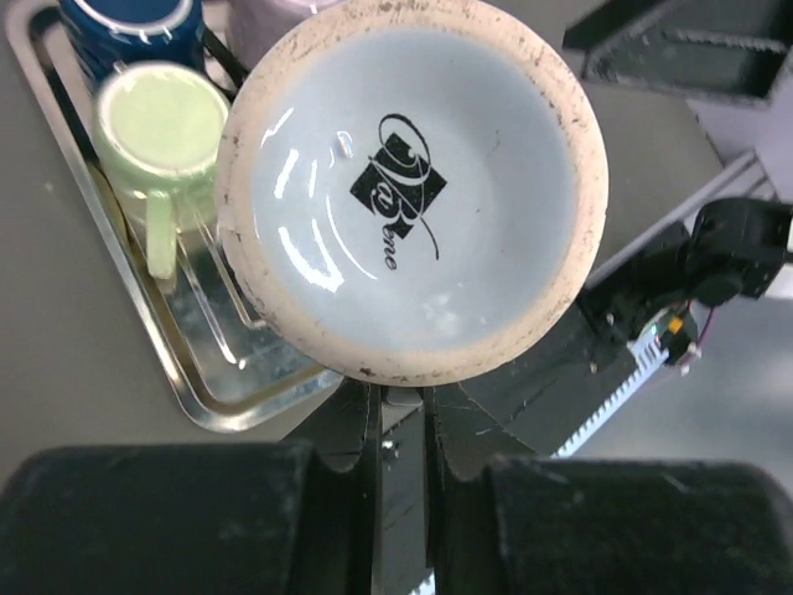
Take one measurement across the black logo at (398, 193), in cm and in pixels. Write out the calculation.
Physical size ≈ 1.3 cm
Edge pixels: (368, 208), (438, 174)
Size in the image = sqrt((438 - 368)^2 + (208 - 174)^2) = 78 px
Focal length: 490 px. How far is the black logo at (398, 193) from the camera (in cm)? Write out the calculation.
Depth = focal length * physical size / size in the image = 490 * 1.3 / 78 = 8.2 cm
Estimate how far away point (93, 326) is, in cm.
33.2
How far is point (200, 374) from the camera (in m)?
0.352
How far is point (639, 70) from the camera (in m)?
0.226
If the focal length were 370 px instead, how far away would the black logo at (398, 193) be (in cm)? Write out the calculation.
Depth = focal length * physical size / size in the image = 370 * 1.3 / 78 = 6.2 cm
